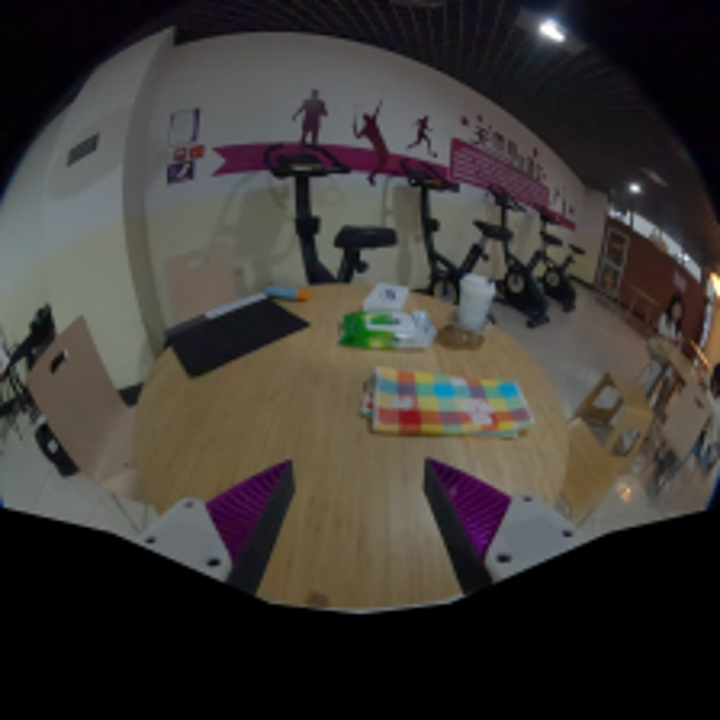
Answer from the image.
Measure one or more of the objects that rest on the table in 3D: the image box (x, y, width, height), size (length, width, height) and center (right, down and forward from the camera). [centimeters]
colorful checkered cloth: [363, 366, 171, 71], [29.4, 12.5, 2.3], [15.5, 7.8, 46.1] cm

